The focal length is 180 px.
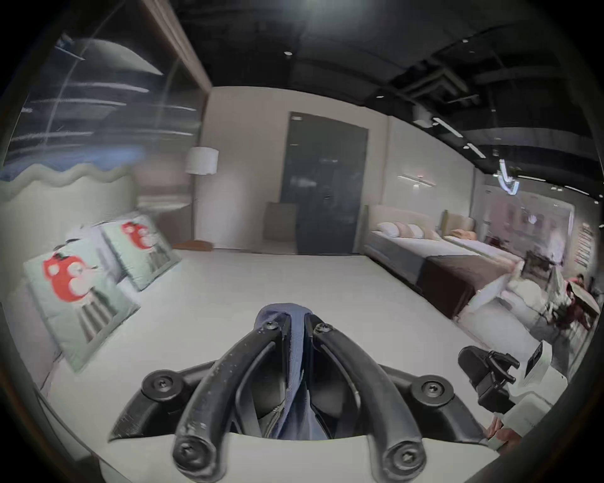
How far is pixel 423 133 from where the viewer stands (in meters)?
2.898

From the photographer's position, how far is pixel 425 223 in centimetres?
320.1

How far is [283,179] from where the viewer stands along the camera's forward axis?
2.680 meters

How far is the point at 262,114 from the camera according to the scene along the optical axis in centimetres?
231.1

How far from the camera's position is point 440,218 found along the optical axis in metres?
3.572

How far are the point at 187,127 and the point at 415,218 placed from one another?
13.799 ft

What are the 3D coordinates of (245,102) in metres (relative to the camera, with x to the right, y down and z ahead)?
(-0.905, -2.221, 2.194)

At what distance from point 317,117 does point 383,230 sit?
2.188m

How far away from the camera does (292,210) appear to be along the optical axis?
201.1cm

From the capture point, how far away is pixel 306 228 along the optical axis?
117.46 inches

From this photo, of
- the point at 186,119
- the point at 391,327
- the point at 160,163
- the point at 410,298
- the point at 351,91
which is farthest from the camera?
the point at 351,91

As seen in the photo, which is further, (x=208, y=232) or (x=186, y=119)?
(x=208, y=232)

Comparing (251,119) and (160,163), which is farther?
(251,119)

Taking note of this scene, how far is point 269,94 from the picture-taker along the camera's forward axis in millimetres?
2226

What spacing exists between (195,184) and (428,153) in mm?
4645

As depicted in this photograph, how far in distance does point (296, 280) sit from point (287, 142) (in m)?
2.364

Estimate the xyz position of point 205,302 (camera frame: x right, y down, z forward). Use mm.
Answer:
(-415, 261, 662)

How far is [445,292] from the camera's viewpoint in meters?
1.365

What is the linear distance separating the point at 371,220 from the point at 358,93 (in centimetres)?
219.8

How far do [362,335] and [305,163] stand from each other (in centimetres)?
263.9

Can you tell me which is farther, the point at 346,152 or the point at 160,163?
the point at 346,152

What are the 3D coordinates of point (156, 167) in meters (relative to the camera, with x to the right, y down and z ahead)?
(-1.493, -0.754, 1.319)

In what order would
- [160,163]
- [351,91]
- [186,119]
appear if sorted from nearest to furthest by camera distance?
[160,163]
[186,119]
[351,91]
